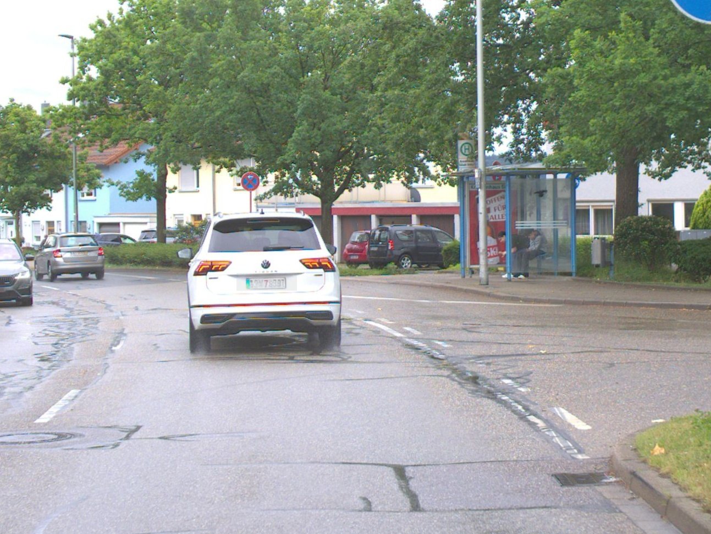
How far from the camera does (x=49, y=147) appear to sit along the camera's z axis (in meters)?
78.4

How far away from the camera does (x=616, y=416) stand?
46.1 feet

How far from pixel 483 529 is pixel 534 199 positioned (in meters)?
35.2

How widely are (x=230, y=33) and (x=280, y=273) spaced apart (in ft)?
127

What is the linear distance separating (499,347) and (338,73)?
108ft

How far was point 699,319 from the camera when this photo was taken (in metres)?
27.1

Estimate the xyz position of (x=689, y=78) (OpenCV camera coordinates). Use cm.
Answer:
(537, -300, 3024)

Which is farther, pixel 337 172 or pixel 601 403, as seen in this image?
pixel 337 172

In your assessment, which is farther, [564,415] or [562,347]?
[562,347]

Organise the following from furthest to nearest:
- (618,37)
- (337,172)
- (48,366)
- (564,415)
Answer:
(337,172) > (618,37) > (48,366) > (564,415)

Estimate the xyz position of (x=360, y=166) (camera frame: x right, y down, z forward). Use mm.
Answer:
(164, -3438, 64779)

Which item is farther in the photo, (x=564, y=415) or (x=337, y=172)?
(x=337, y=172)

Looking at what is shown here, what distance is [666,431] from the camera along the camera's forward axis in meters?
12.2

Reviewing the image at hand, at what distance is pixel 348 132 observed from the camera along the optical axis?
54.7 m

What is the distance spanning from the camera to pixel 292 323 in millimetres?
21374

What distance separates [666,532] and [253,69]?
160 ft

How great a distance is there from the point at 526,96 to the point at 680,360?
1018 inches

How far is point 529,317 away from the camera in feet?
92.8

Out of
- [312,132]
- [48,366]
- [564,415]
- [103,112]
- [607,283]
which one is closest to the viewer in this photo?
[564,415]

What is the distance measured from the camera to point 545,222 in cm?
4013

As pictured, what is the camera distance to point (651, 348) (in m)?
21.4

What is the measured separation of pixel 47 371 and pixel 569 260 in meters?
22.8

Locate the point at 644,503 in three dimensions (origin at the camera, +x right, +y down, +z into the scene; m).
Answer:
(1.51, 1.23, 9.88)
